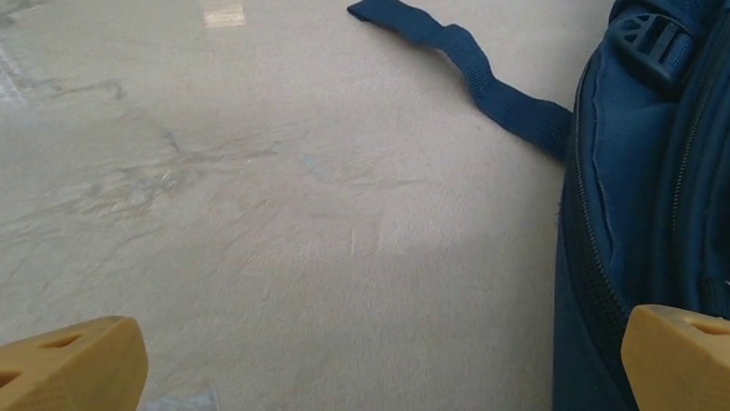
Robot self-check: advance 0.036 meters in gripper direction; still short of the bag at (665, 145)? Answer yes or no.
Yes.

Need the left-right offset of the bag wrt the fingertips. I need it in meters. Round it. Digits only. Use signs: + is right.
0.10

